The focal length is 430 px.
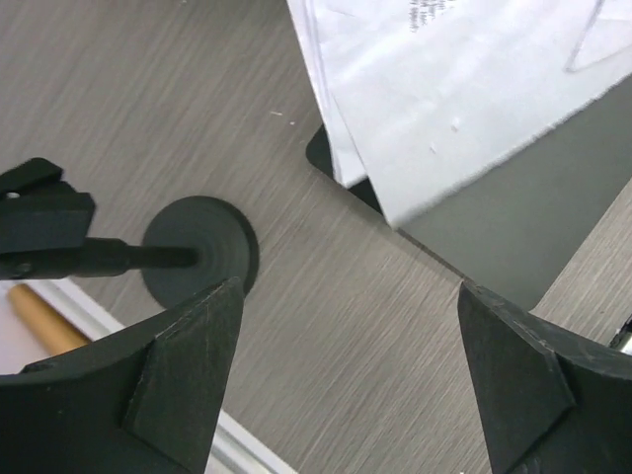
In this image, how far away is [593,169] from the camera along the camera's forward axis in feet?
1.009

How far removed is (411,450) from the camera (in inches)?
13.54

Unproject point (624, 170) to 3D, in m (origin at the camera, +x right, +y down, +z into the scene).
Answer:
(0.237, -0.051, 0.304)

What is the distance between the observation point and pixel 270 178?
38.4cm

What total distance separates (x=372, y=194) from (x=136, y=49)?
27.6cm

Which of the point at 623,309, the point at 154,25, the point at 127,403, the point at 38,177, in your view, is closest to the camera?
the point at 127,403

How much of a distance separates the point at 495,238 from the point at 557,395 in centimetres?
26.9

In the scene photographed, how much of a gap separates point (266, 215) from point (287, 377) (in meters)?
0.142

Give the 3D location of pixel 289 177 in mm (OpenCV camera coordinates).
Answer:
(-22, -52, 379)

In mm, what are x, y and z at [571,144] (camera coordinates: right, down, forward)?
(196, -71, 308)

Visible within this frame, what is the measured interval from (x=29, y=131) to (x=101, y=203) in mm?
112

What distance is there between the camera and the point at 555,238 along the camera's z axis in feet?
1.034

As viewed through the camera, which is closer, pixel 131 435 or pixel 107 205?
pixel 131 435

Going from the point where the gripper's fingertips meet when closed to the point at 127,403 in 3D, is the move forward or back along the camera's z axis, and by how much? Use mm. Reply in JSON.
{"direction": "back", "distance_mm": 68}

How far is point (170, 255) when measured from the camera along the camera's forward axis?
0.344 metres

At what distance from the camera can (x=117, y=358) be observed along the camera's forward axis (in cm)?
8.3

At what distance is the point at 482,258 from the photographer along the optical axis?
32.5 cm

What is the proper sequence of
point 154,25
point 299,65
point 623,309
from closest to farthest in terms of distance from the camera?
1. point 623,309
2. point 299,65
3. point 154,25

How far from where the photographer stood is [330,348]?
1.196ft

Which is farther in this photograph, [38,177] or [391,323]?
[391,323]

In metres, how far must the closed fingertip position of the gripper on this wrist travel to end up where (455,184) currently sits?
0.196

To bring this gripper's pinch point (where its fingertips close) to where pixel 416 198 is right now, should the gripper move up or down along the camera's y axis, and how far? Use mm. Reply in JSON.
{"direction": "up", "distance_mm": 46}

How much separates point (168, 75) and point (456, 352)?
1.181 ft

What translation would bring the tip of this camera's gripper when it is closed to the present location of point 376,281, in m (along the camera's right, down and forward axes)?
(0.041, 0.019, 0.207)

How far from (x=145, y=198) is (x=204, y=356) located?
1.082 ft

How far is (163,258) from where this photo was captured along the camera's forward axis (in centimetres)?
33.4

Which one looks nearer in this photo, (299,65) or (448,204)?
(448,204)
